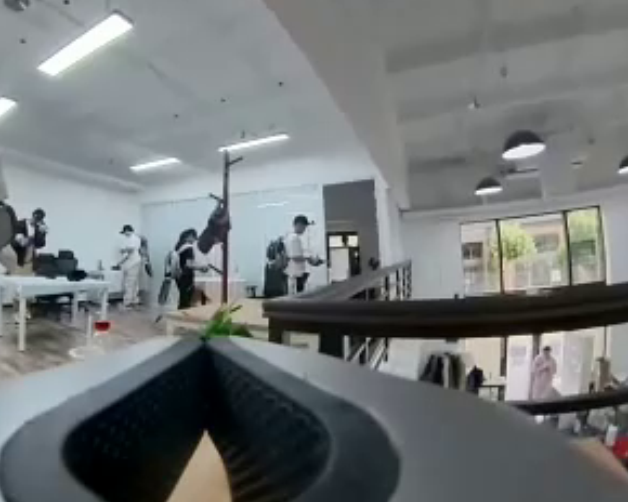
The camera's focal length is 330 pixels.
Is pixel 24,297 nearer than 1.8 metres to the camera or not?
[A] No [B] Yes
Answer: A
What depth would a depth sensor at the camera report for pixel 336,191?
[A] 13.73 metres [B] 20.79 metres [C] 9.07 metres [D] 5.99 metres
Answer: D
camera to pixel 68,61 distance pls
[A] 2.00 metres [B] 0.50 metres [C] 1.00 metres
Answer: A
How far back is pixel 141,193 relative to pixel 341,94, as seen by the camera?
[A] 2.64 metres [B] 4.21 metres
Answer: B
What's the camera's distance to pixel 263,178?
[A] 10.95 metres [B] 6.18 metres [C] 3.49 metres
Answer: B
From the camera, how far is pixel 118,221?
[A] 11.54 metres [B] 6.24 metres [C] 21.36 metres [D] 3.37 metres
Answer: B
